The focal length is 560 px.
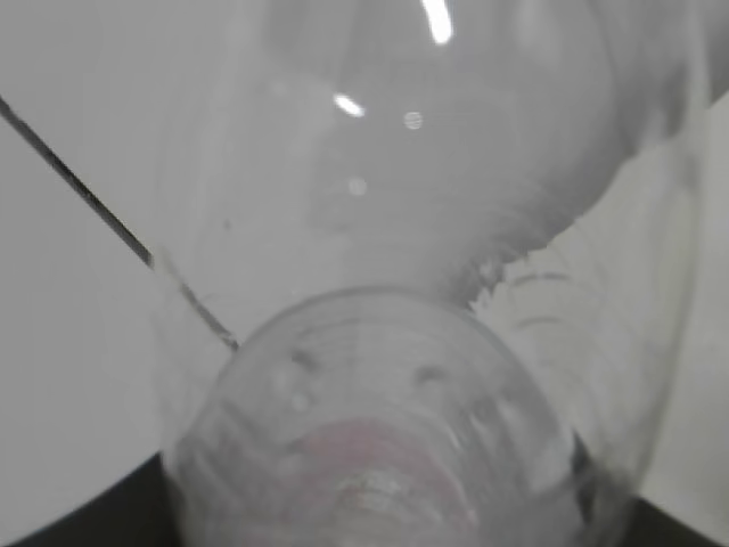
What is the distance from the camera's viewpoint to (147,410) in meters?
0.39

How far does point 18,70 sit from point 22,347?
0.531ft

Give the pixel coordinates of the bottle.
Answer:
(377, 421)

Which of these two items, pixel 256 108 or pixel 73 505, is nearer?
pixel 256 108

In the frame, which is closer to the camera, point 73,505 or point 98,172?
point 98,172

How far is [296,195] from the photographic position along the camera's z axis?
350mm

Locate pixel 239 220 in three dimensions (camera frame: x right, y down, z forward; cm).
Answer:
(-7.7, -2.1, 34.6)

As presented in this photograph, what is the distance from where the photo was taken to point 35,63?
308 millimetres

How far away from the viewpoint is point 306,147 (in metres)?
0.35

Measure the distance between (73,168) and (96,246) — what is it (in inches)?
1.92

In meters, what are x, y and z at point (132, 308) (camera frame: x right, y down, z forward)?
(-0.150, 0.035, 0.363)

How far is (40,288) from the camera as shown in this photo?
33.9cm

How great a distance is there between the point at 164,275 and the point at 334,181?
0.12 metres

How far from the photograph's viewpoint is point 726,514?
266 mm

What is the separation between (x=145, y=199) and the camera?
34.9 centimetres

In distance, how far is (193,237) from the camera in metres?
0.35

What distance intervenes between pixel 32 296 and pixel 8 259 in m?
0.03
